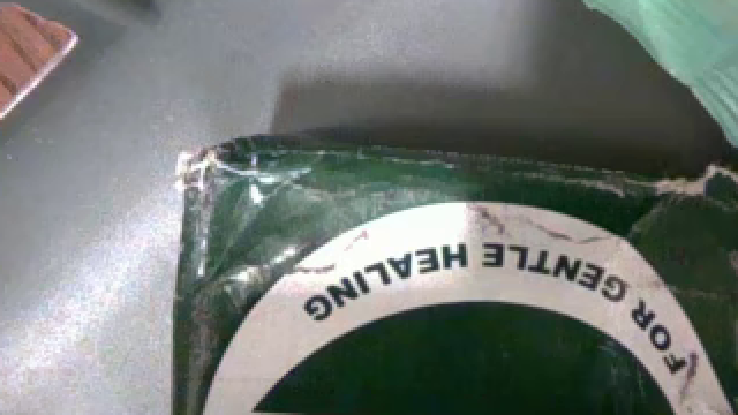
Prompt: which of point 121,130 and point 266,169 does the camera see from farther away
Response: Point 121,130.

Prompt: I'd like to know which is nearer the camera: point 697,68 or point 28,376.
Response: Point 697,68.

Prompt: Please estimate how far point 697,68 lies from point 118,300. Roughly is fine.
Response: 8 cm.

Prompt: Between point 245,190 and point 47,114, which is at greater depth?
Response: Point 47,114.

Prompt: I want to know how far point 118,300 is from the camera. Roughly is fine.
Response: 10 cm.

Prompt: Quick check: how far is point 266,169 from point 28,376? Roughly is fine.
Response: 5 cm.

